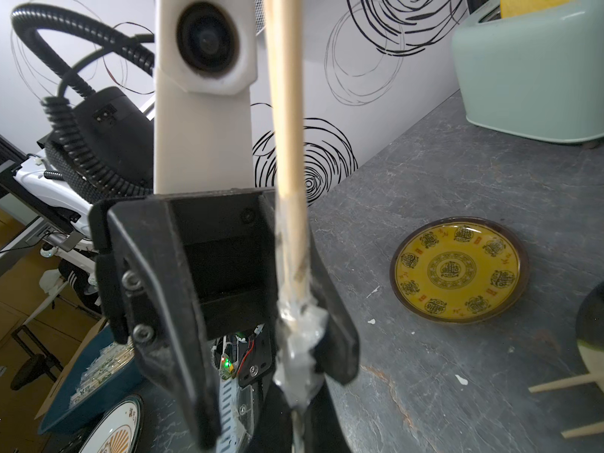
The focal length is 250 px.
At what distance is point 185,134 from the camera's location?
11.2cm

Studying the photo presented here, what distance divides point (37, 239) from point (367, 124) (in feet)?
3.124

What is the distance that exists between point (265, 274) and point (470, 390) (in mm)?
251

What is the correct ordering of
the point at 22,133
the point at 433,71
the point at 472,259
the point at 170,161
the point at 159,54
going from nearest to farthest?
the point at 159,54, the point at 170,161, the point at 472,259, the point at 22,133, the point at 433,71

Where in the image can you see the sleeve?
(296, 341)

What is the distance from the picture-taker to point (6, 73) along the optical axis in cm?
47.7

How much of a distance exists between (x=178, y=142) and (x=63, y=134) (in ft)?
0.290

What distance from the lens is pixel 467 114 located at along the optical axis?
0.470 m

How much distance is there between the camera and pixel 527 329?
25.5 cm

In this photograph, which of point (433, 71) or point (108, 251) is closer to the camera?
point (108, 251)

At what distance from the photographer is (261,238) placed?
0.421 ft

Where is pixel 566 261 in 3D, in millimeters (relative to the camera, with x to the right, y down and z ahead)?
(277, 34, 272)

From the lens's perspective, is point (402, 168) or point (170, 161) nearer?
point (170, 161)

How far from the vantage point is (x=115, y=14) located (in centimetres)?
47.9

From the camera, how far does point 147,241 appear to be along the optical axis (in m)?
0.076

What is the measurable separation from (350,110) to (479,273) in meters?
0.481

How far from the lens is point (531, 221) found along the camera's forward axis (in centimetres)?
31.9

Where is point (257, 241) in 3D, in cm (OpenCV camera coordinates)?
(-2.3, 0.7, 13.1)
